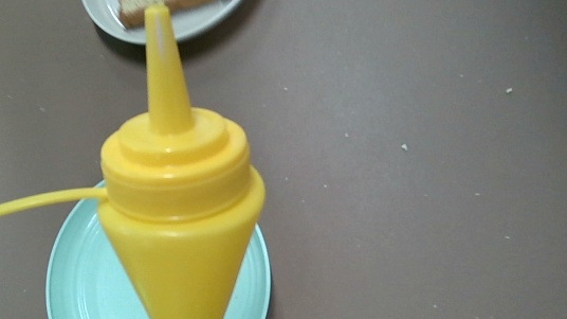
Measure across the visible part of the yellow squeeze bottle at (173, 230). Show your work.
Physical size: about 4.1 cm
Endpoints: (117, 251), (264, 197)
Size in pixels = sqrt((264 - 117)^2 + (251 - 197)^2) = 157 px
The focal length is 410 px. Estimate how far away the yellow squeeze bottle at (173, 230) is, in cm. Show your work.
Distance = focal length * physical size / size in pixels = 410 * 4.1 / 157 = 10.7 cm
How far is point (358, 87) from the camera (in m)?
0.345
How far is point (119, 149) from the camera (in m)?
0.104
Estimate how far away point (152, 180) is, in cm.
9.6
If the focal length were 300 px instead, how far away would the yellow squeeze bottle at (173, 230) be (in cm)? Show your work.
Distance = focal length * physical size / size in pixels = 300 * 4.1 / 157 = 7.8 cm
